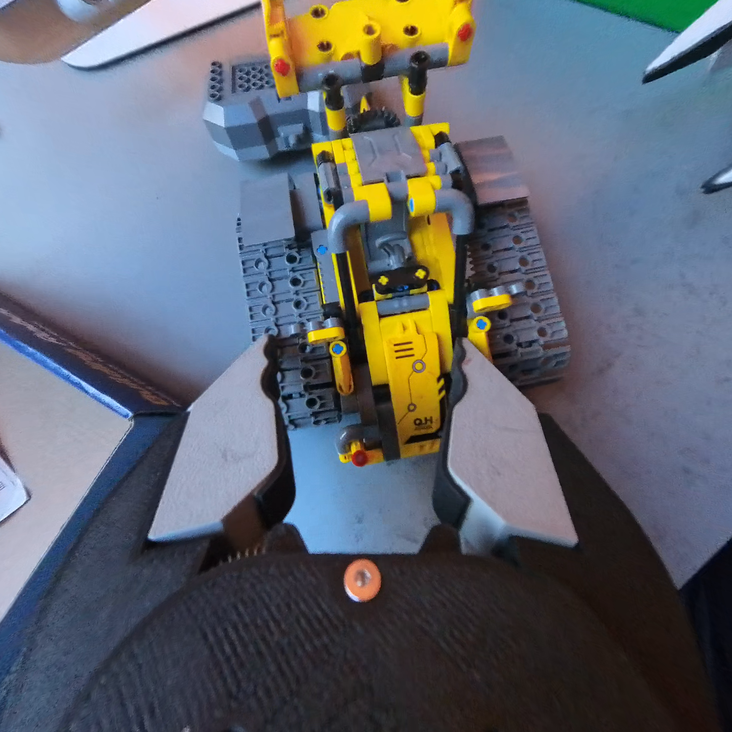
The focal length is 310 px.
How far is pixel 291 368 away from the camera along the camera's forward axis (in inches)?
5.65

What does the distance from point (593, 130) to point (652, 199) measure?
0.064 metres

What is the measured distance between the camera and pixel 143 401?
14.6 cm

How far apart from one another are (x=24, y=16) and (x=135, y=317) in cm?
15.5

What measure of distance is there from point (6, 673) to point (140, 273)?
0.208 meters

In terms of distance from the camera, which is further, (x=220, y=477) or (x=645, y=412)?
(x=645, y=412)

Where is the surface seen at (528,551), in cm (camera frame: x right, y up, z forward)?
(3.1, -3.5, 5.8)

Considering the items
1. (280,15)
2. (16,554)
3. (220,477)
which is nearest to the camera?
(220,477)

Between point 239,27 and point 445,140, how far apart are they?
24.5 cm

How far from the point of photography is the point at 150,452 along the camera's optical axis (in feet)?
0.249

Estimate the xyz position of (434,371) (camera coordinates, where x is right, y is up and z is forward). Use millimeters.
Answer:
(30, -3, 135)

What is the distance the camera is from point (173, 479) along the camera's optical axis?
0.070 meters

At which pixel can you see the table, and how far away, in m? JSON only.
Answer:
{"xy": [119, 198], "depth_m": 0.218}

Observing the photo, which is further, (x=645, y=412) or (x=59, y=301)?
(x=59, y=301)

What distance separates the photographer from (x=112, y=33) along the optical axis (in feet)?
0.781

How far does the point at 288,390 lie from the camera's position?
0.144m

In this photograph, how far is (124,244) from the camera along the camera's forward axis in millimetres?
211

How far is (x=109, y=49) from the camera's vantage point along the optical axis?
0.236m
